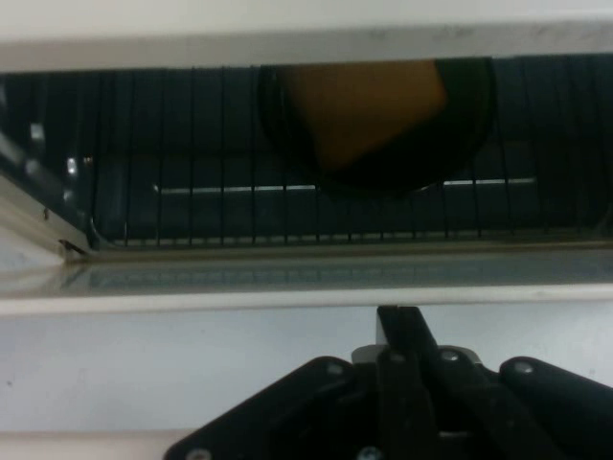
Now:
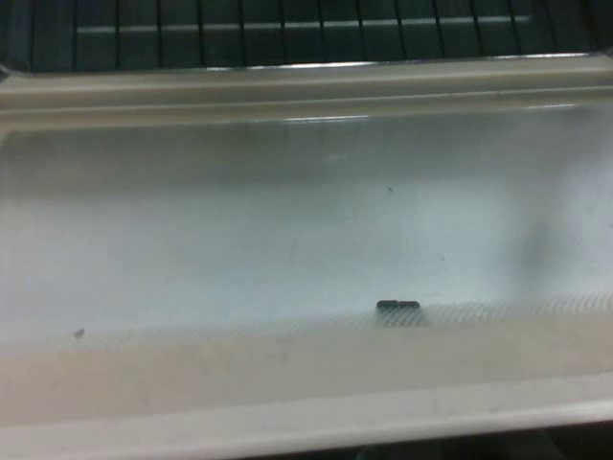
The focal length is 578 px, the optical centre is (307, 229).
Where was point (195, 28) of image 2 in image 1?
[249, 189]
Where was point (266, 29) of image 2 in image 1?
[304, 192]
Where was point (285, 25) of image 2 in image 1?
[320, 190]
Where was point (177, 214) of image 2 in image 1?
[228, 338]
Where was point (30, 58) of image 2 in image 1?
[126, 219]
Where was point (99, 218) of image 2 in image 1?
[171, 339]
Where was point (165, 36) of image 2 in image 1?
[226, 197]
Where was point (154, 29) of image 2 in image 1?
[218, 190]
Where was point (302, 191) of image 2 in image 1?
[325, 324]
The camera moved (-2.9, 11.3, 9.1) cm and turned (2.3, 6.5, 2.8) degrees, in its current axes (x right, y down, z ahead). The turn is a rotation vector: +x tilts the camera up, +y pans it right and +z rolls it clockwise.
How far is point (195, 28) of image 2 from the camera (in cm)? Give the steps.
Match in image 1: (249, 189)
Lens distortion: small
Without the rotation = (249, 189) rotated by (-2.3, -6.5, -2.8) degrees = (181, 216)
Parallax in y = 216 − 28 = 188 px
Pixels from centre = 216 − 229 = -13 px
Depth = (focal length × move down − pixels from centre × move ahead) ÷ parallax = (578 × 11.3 − (-13) × 9.1) ÷ 188 = (6531.4 − (-118.3)) ÷ 188 = 6649.7 ÷ 188 = 35.4 cm
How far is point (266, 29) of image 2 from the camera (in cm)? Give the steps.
Match in image 1: (304, 192)
Lens distortion: small
Without the rotation = (304, 192) rotated by (-2.3, -6.5, -2.8) degrees = (237, 217)
Parallax in y = 217 − 29 = 188 px
Pixels from centre = 217 − 229 = -12 px
Depth = (focal length × move down − pixels from centre × move ahead) ÷ parallax = (578 × 11.3 − (-12) × 9.1) ÷ 188 = (6531.4 − (-109.2)) ÷ 188 = 6640.6 ÷ 188 = 35.3 cm
